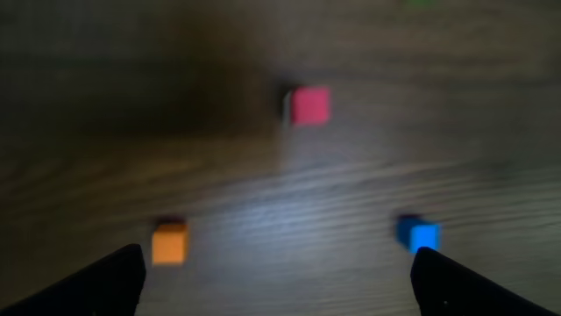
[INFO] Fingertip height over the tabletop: 182 millimetres
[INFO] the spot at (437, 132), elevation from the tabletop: 0 millimetres
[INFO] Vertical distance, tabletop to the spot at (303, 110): 57 millimetres
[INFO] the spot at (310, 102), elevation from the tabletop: 58 millimetres
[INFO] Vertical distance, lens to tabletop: 275 millimetres
